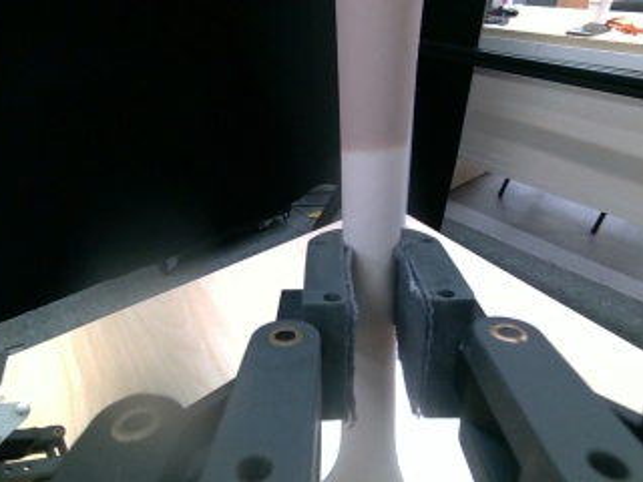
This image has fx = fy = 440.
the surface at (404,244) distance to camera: 10 cm
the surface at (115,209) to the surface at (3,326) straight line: 71 cm
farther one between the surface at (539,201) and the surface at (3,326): the surface at (539,201)
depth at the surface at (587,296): 144 cm
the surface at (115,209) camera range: 118 cm
